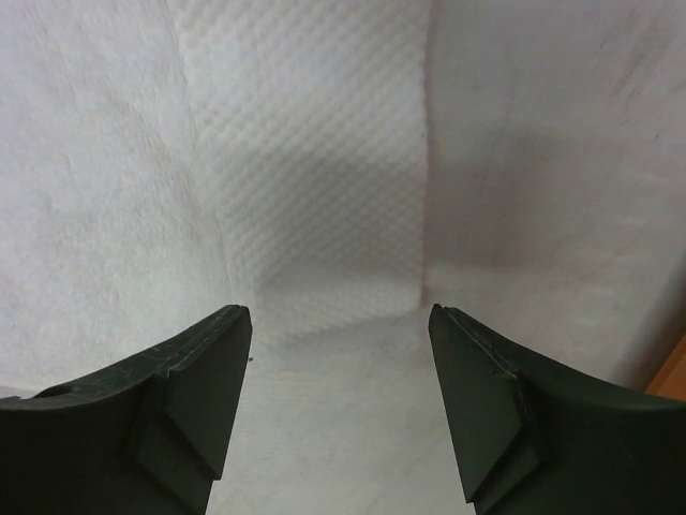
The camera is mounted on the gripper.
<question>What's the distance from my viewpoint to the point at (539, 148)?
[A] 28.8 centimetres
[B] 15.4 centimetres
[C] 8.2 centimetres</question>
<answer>B</answer>
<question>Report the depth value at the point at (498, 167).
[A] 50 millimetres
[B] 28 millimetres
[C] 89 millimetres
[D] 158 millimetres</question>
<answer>D</answer>
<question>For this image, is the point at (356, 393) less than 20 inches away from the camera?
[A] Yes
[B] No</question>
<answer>A</answer>
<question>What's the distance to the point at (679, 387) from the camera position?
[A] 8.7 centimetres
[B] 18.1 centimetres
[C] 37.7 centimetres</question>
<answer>B</answer>
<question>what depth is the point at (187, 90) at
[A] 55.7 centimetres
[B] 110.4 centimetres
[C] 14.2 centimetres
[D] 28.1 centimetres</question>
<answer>C</answer>
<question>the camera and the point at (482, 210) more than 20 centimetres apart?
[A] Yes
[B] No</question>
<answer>B</answer>
